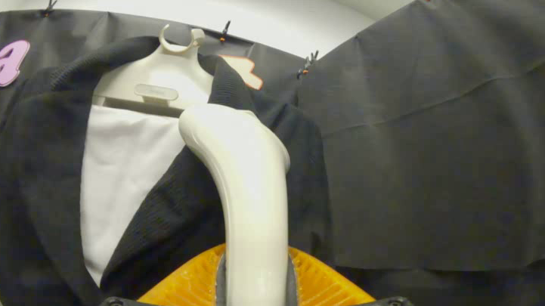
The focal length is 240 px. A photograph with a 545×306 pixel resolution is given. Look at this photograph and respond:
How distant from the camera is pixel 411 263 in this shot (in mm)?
357

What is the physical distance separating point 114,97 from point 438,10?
669mm

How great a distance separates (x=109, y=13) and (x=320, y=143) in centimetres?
93.6

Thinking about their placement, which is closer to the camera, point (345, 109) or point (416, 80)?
point (416, 80)

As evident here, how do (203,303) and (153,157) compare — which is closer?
(203,303)

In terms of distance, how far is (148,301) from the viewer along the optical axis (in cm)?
6.8

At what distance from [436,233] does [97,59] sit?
57.7 cm

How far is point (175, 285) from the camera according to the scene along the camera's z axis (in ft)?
0.28

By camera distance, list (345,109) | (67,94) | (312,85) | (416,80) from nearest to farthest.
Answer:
(67,94), (416,80), (345,109), (312,85)

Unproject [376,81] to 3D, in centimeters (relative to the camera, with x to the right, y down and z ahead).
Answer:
(27.1, -20.8, 56.4)

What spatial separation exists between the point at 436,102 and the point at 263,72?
0.70 m

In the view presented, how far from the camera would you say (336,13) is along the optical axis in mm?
1413

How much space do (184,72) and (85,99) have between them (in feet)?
0.39

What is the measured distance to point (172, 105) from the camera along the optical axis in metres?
0.23

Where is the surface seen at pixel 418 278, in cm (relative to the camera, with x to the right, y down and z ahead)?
(27.5, 26.8, 33.0)

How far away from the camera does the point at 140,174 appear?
189 mm

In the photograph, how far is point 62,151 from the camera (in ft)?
0.52

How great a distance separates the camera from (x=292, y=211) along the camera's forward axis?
230 millimetres

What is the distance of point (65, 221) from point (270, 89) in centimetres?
90.3

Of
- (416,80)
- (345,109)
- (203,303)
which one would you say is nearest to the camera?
(203,303)

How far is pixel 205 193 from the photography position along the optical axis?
188mm

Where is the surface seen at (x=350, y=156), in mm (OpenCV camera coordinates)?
(197, 9, 596)

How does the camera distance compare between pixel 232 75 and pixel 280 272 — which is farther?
pixel 232 75
